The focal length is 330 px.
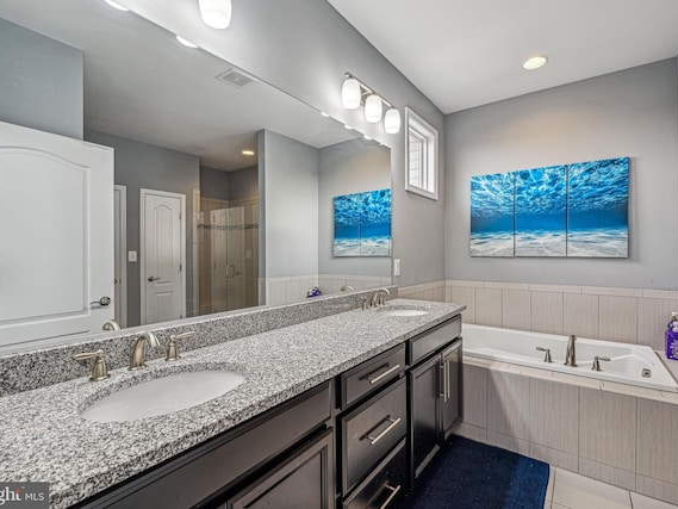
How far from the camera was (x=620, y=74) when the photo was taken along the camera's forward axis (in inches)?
97.7

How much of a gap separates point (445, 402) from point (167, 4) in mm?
2212

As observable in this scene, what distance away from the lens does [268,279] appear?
5.11 ft

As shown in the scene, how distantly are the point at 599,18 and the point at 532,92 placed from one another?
34.8 inches

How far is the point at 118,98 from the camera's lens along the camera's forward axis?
104 cm

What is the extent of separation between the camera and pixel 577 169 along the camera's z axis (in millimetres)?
2612

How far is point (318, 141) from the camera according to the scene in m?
1.86

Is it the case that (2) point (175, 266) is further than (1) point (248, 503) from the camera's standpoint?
Yes

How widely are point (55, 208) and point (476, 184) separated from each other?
119 inches

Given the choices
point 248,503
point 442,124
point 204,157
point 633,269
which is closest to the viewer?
point 248,503

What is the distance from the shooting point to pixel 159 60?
3.78 feet

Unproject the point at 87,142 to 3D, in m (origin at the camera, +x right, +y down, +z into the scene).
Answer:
(-0.71, -0.32, 0.97)

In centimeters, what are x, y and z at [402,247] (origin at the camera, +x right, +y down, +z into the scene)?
(48, -5, 253)

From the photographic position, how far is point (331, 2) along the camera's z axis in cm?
186

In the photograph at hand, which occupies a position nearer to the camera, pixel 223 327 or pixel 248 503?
pixel 248 503

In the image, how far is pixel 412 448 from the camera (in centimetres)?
158

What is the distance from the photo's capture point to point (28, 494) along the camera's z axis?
491mm

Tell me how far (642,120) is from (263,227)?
9.40 feet

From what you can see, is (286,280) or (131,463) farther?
(286,280)

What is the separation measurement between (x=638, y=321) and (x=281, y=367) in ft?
9.10

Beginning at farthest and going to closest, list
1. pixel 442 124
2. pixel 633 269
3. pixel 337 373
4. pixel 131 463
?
pixel 442 124 → pixel 633 269 → pixel 337 373 → pixel 131 463

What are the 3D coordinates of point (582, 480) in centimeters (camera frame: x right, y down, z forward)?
(134, 125, 180)

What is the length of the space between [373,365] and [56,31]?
1.40 metres
